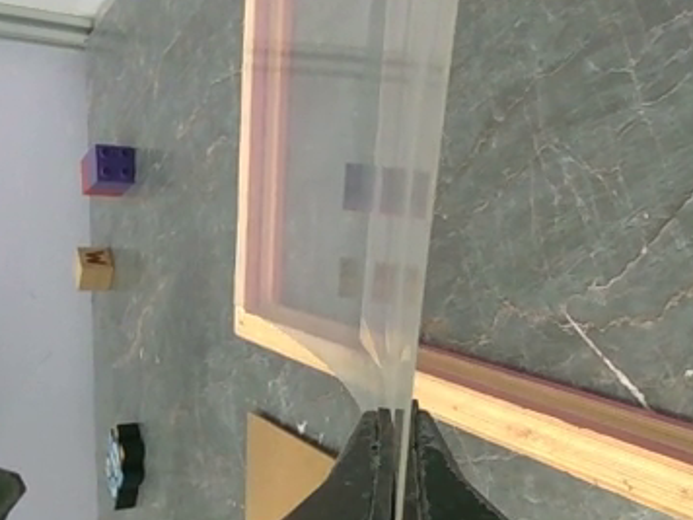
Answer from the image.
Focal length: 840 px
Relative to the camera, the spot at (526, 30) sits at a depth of 296 millimeters.
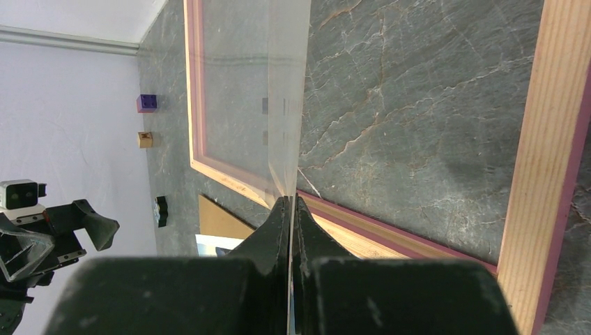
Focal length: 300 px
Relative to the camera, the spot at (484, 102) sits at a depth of 148 millimeters.
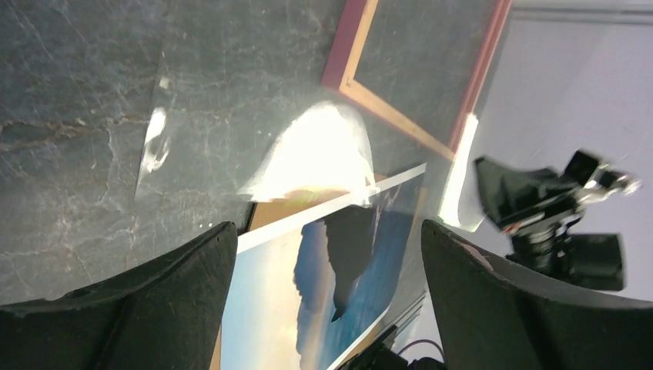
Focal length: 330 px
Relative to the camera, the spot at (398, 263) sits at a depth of 596 millimeters.
